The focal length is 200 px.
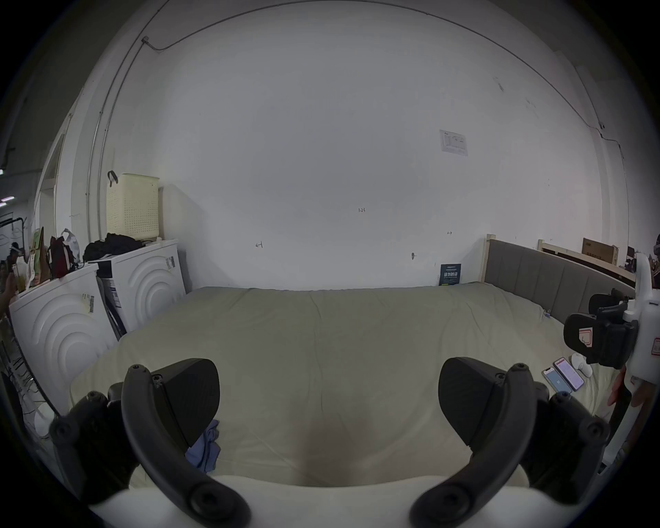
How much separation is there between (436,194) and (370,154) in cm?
49.9

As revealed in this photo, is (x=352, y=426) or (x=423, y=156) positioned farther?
(x=423, y=156)

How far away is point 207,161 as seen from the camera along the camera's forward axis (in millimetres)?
1057

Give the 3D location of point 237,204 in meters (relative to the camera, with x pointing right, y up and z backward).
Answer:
(-0.604, 0.390, -1.136)

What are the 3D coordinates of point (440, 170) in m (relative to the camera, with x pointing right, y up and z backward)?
(0.730, 0.624, -1.059)

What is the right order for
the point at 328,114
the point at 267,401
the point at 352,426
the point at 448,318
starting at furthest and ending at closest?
1. the point at 328,114
2. the point at 448,318
3. the point at 267,401
4. the point at 352,426

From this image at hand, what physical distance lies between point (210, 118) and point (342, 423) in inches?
70.35

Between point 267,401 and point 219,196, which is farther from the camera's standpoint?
point 219,196

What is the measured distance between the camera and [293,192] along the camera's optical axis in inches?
44.00

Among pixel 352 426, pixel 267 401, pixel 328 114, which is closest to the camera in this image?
pixel 352 426

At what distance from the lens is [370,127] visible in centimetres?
100.6

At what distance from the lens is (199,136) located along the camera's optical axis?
39.55 inches

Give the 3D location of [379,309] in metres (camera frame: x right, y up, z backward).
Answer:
(0.229, -0.208, -0.870)

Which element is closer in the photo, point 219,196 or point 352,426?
point 352,426

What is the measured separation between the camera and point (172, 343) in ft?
1.806

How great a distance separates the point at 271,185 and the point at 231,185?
0.281 metres

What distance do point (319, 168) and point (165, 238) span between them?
4.307 feet

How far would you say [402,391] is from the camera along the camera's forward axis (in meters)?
0.418

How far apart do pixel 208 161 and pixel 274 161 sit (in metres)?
0.501

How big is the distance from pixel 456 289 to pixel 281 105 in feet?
5.341

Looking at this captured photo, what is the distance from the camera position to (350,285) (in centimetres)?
125.1

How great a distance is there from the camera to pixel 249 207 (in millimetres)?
1142

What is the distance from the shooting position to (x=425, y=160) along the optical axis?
3.437ft
